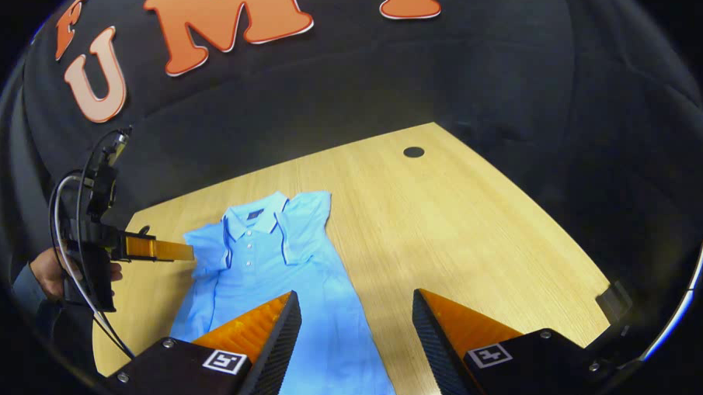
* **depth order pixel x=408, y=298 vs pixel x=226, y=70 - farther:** pixel x=226, y=70
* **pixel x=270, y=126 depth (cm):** 57.3
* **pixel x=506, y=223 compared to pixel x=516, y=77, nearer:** pixel x=506, y=223
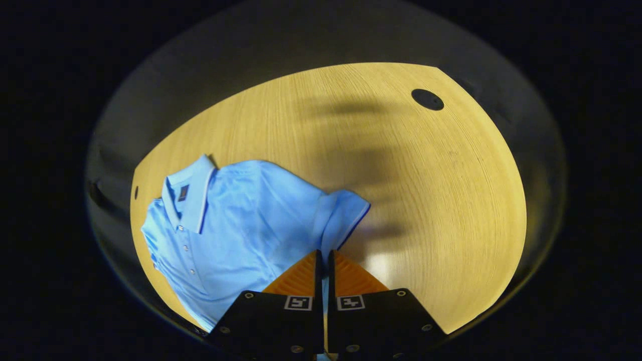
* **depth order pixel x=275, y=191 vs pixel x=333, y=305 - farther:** pixel x=275, y=191
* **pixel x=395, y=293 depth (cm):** 6.2
